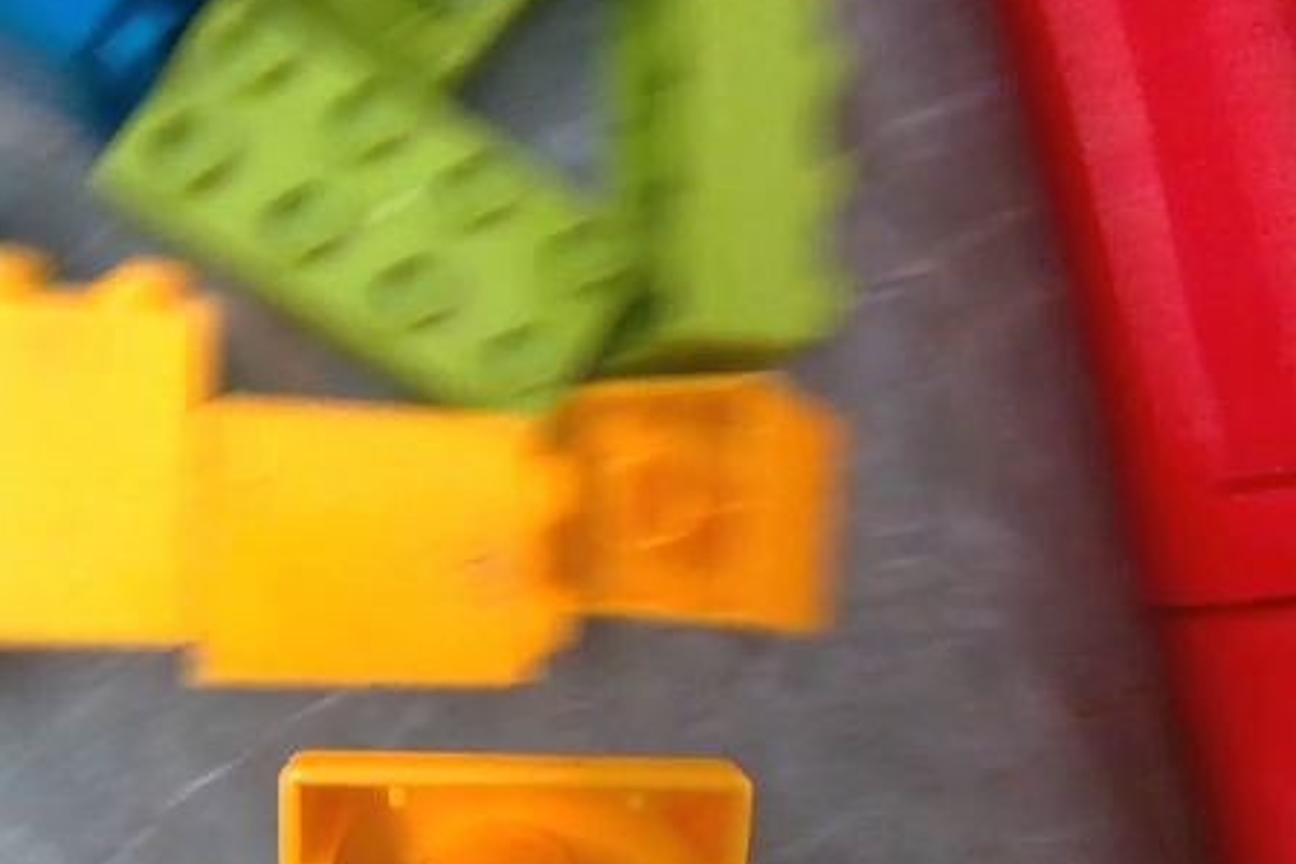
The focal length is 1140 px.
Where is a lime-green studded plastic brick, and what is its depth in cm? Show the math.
Location: (340, 184)
Edge pixels: (167, 74), (592, 361)
Span in the image = sqrt((592 - 167)^2 + (361 - 74)^2) = 513 px
Actual span ≈ 6.4 cm
Depth = focal length * actual span / span in the image = 1140 * 6.4 / 513 = 14.2 cm
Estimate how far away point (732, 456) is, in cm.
14.8
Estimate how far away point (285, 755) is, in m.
0.157
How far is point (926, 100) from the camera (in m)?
0.187
